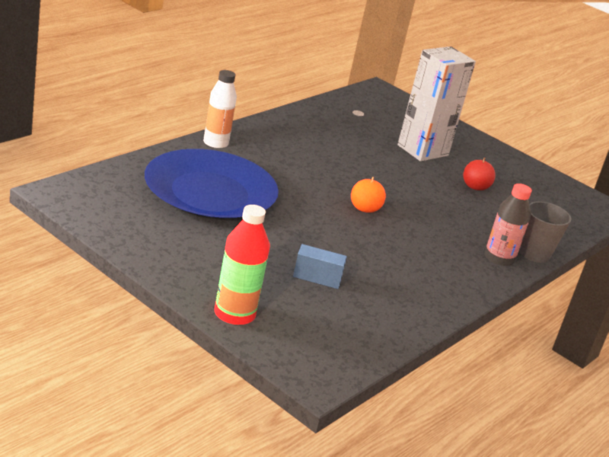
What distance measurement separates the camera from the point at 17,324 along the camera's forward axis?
285.6cm

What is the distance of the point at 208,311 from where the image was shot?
158.7cm

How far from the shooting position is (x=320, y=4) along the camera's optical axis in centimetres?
538.4

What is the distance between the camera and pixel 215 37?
15.662 ft

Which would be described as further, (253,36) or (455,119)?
(253,36)

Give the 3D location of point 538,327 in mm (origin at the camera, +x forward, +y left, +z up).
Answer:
(3307, -711, -302)

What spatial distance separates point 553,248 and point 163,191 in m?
0.673

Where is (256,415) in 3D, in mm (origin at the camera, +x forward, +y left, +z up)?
(2731, 119, -469)

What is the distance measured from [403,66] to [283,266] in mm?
3307

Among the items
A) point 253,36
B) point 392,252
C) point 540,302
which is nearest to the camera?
point 392,252

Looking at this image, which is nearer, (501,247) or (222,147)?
(501,247)

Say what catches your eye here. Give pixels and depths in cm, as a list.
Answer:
- box (435, 103): 207.1 cm
- plate (210, 182): 190.2 cm

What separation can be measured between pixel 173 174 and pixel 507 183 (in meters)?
0.666

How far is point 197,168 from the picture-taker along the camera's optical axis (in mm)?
1929

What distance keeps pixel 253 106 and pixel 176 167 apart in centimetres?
237.3

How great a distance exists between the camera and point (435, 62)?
2.053 metres

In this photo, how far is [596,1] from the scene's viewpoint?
20.657ft

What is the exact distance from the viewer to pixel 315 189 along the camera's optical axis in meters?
1.960
